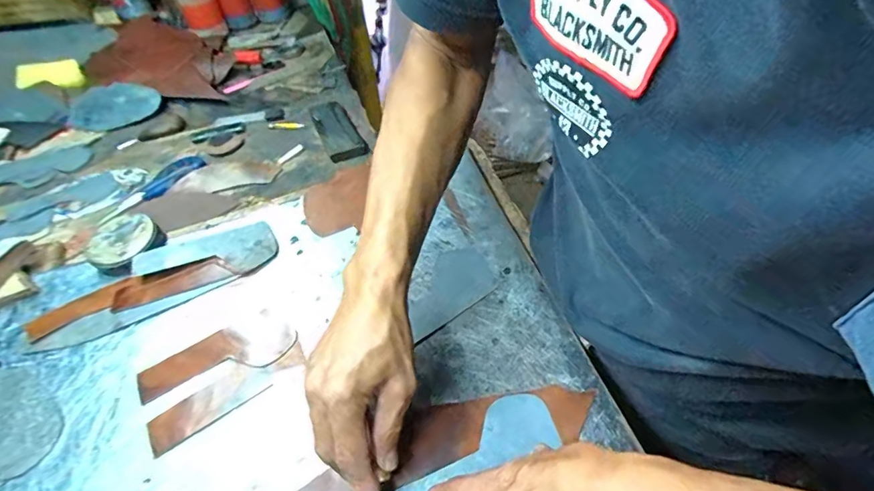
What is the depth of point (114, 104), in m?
0.81
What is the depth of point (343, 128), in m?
0.69
